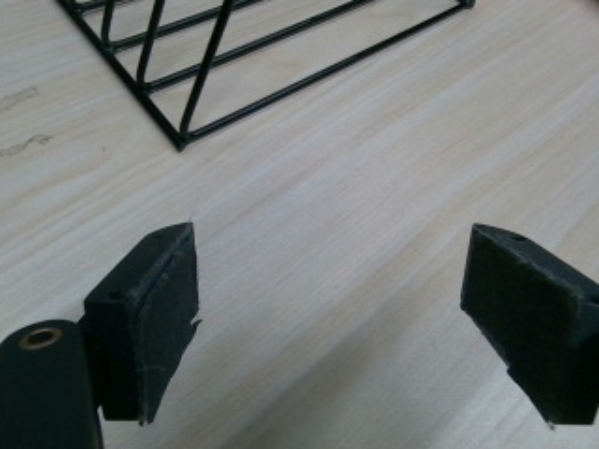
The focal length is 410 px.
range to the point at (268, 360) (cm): 12.6
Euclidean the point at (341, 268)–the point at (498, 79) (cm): 13.9
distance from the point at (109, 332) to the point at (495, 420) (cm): 11.7
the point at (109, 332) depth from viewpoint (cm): 6.5
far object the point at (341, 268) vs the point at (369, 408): point at (341, 268)
